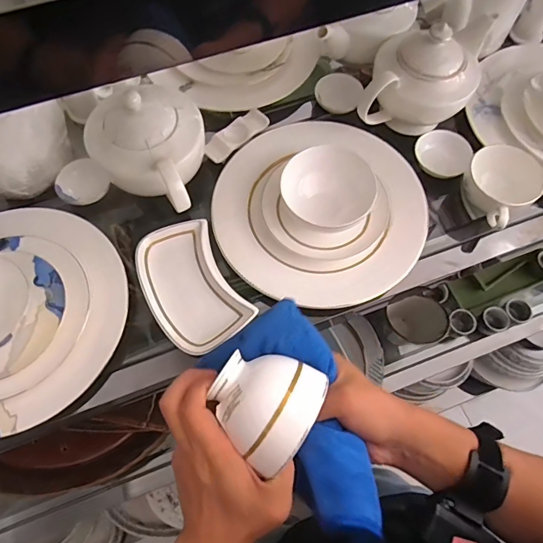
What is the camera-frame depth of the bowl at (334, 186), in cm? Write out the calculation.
Edges: (280, 186), (377, 186)
Real size across the view ≈ 11.3 cm
Size in the image = 377 − 280 = 97 px
Focal length ≈ 420 px
Depth = focal length × real size / size in the image = 420 × 11.3 / 97 = 48.9 cm
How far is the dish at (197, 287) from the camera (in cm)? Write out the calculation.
Edges: (157, 229), (223, 342)
Real size across the view ≈ 15.2 cm
Size in the image = √((223 − 157)² + (342 − 229)²) = 131 px
Depth = focal length × real size / size in the image = 420 × 15.2 / 131 = 48.7 cm
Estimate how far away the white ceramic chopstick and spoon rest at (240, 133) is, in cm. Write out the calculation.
Edges: (207, 157), (263, 113)
Real size across the view ≈ 9.7 cm
Size in the image = √((263 − 207)² + (157 − 113)²) = 71 px
Depth = focal length × real size / size in the image = 420 × 9.7 / 71 = 57.4 cm
